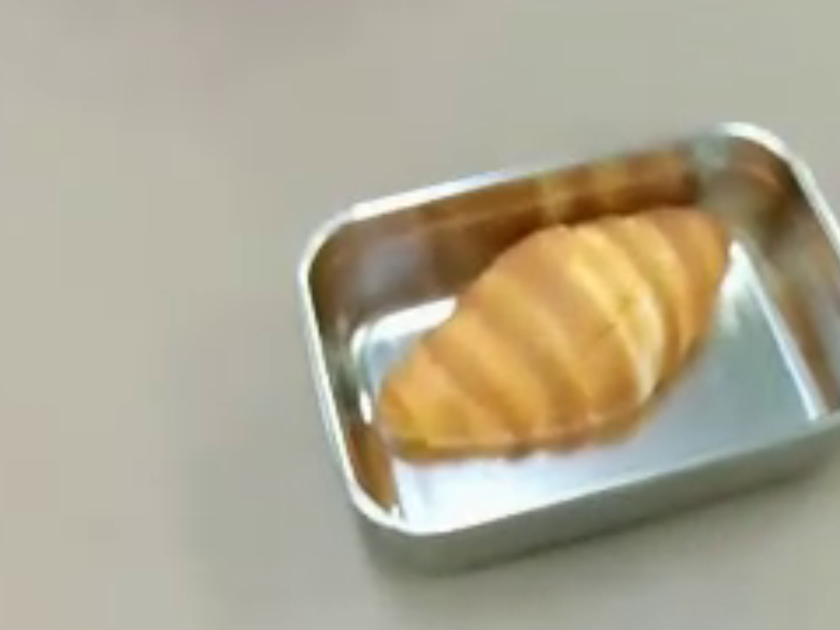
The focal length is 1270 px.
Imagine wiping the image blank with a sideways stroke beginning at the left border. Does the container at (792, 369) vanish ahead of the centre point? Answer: no
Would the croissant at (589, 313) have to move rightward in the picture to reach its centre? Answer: no
